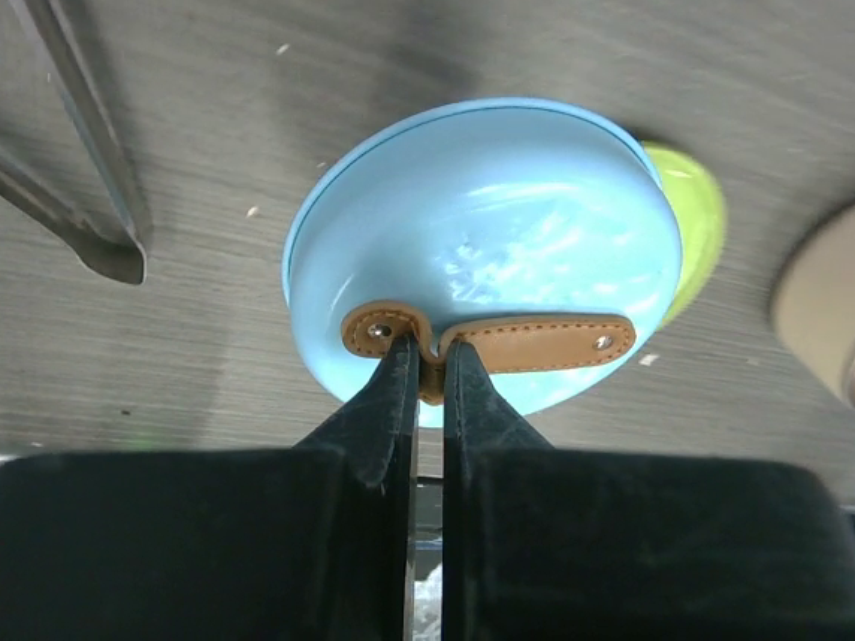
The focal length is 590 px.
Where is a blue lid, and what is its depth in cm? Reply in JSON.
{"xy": [497, 206], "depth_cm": 12.6}
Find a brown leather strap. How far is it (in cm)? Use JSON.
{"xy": [535, 342], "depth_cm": 15.0}
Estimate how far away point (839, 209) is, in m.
0.312
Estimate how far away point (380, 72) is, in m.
0.218
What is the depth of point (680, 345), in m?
0.345
